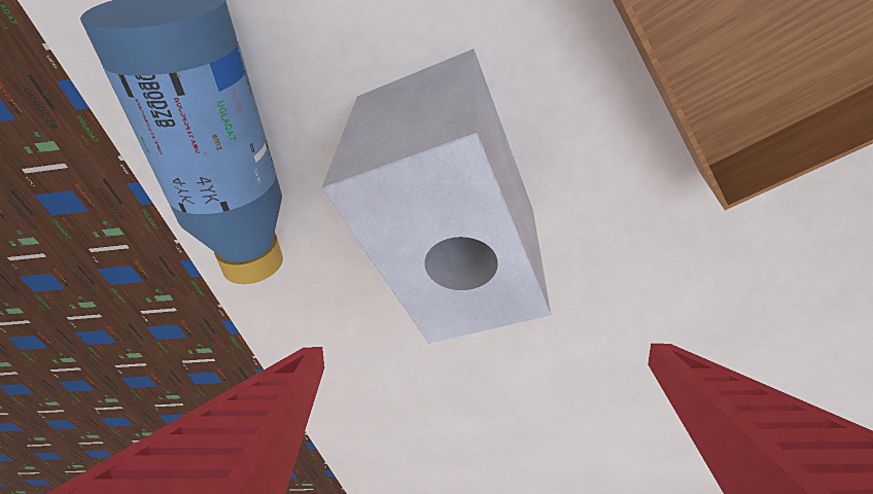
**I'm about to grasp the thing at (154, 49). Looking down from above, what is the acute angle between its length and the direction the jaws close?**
89 deg

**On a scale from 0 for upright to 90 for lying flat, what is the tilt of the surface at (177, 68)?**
59 deg

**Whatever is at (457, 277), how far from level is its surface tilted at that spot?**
90 deg

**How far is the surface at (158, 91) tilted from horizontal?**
9 deg

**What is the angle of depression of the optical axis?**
49 deg

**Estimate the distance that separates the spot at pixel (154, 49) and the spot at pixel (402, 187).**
4 in

